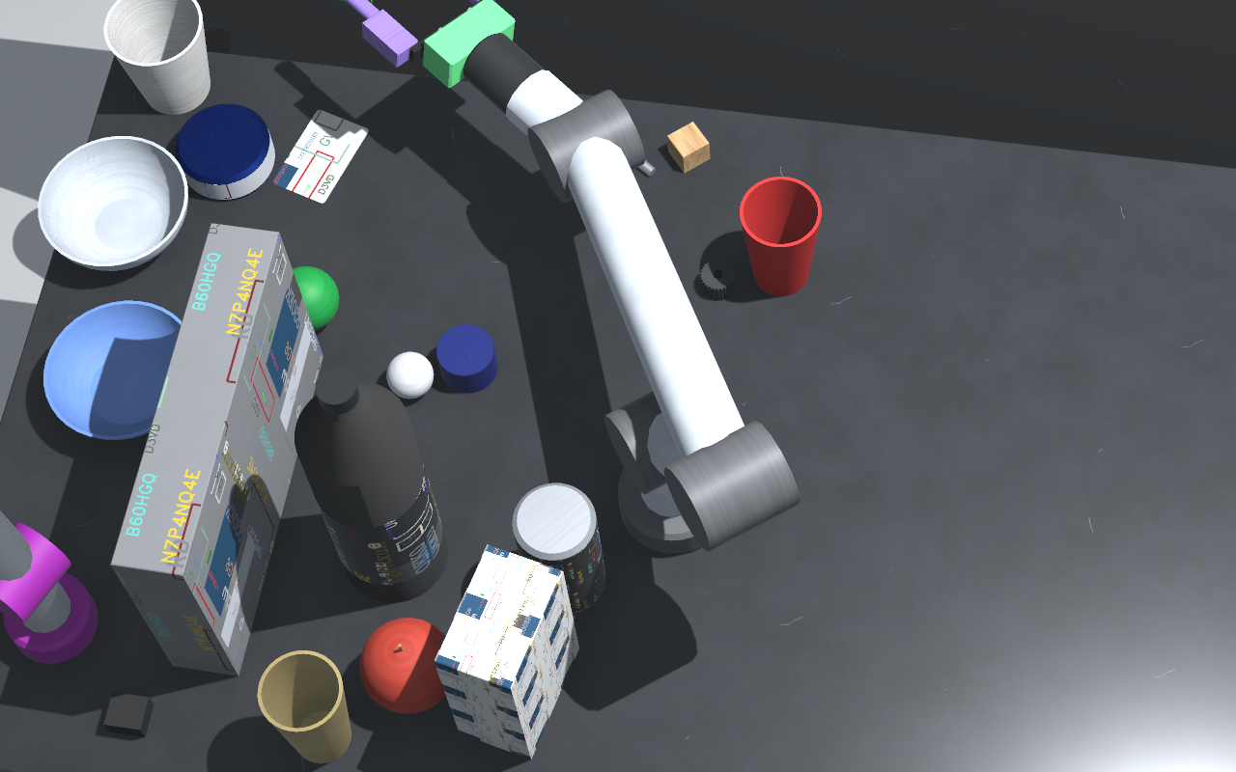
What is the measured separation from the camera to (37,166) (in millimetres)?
3169

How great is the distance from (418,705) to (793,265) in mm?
486

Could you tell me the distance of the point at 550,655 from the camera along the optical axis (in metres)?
1.987

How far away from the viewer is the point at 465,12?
7.158 feet

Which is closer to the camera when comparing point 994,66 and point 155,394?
point 155,394

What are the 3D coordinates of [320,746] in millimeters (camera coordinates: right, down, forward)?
(-233, 282, 2001)

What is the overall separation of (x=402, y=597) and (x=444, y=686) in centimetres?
16.3

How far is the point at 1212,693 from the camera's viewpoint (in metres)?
2.031

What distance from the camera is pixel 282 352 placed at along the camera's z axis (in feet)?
6.834

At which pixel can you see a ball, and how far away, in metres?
(409, 375), 2.160 metres

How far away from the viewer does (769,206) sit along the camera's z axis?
217.7 cm

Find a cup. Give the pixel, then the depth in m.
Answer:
(157,41), 2.338 m

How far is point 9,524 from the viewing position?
197.2cm

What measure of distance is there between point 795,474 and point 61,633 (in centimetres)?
61.6

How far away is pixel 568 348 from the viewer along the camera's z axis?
2205 mm

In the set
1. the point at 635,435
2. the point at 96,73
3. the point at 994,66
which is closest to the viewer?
the point at 635,435

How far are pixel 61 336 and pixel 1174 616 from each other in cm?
96.2

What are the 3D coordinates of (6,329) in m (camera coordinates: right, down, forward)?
(-0.732, -0.068, 3.067)
